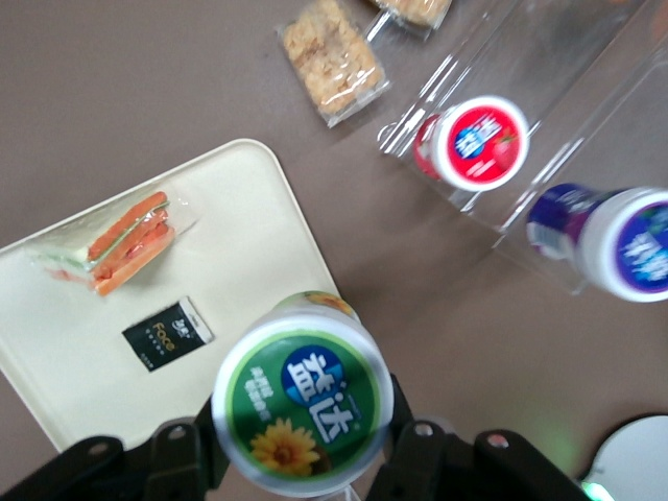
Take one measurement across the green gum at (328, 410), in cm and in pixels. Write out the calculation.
Physical size ≈ 5.5 cm
Opposite edges: (232, 349), (384, 446)
Size in pixels = √((384 − 232)² + (446 − 349)²) = 180 px
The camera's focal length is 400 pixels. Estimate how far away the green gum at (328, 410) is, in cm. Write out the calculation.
Depth = focal length × physical size / size in pixels = 400 × 5.5 / 180 = 12.2 cm
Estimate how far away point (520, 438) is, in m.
0.101
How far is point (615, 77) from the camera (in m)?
0.388
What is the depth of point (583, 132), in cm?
40.0
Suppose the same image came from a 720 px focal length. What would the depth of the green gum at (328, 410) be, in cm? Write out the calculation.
Depth = focal length × physical size / size in pixels = 720 × 5.5 / 180 = 22.0 cm
